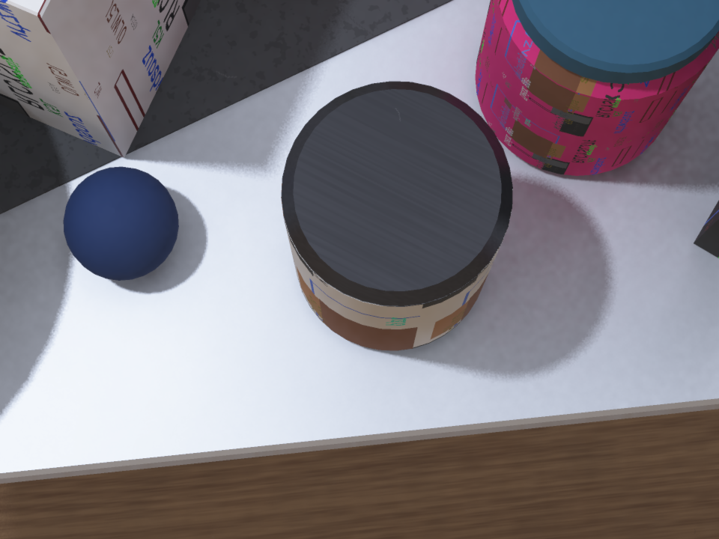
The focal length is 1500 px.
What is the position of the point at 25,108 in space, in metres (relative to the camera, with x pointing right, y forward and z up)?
(-0.129, 0.578, 0.062)

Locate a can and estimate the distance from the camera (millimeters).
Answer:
(395, 212), 472 millimeters

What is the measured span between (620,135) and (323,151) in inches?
4.61

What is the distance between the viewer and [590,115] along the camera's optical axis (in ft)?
1.657

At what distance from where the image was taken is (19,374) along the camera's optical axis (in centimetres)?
57.3

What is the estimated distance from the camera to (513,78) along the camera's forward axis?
516 millimetres

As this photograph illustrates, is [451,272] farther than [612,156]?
No

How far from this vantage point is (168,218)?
0.553 m

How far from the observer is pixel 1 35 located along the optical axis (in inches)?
18.85

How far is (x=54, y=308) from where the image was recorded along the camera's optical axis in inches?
22.76

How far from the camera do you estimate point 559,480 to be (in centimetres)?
128.3

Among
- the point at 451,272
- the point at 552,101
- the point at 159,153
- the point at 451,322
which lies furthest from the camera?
the point at 159,153

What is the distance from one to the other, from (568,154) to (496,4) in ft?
0.255

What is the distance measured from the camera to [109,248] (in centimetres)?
54.3

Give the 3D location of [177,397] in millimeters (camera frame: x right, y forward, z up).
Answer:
(-69, 571, -49)

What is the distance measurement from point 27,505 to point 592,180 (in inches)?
32.38

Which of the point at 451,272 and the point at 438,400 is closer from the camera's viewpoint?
the point at 451,272

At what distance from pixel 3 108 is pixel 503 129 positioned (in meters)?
0.197
